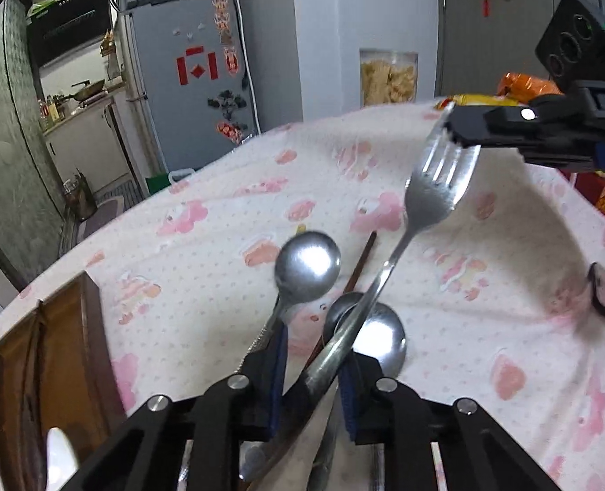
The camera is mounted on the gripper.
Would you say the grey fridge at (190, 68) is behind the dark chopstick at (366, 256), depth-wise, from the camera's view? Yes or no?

yes

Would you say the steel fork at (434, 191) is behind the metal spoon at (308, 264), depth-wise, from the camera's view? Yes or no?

no

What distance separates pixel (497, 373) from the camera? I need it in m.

around 0.127 meters

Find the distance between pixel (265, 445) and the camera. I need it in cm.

around 7.8 centimeters

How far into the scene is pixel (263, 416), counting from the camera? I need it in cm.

around 6.5 centimeters

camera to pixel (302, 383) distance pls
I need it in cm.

around 9.8 centimeters

